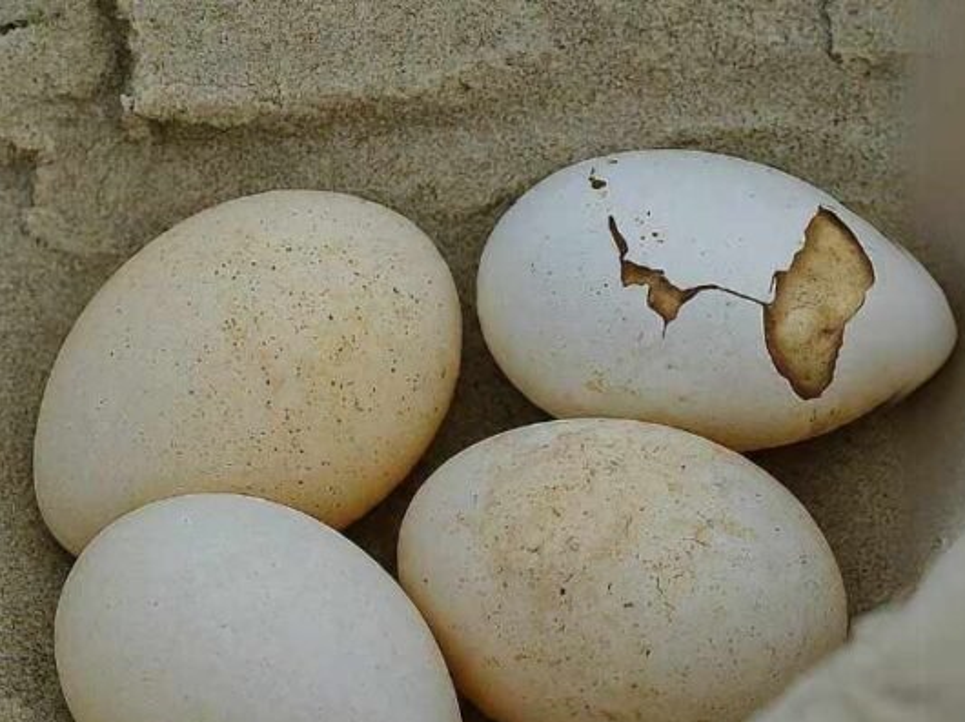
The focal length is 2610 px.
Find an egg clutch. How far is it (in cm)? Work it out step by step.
Location: (503, 531)
Edge pixels: (57, 635), (944, 308)
Apparent size = √((944 - 57)² + (635 - 308)²) = 945 px
Physical size ≈ 11.5 cm
Distance = focal length × physical size / apparent size = 2610 × 11.5 / 945 = 31.8 cm
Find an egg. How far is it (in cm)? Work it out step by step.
Location: (705, 300)
Edge pixels: (477, 270), (954, 333)
Apparent size = √((954 - 477)² + (333 - 270)²) = 481 px
Physical size ≈ 6.0 cm
Distance = focal length × physical size / apparent size = 2610 × 6.0 / 481 = 32.6 cm
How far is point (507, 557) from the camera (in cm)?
30.7
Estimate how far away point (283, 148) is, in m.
0.357
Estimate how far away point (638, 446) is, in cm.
31.3
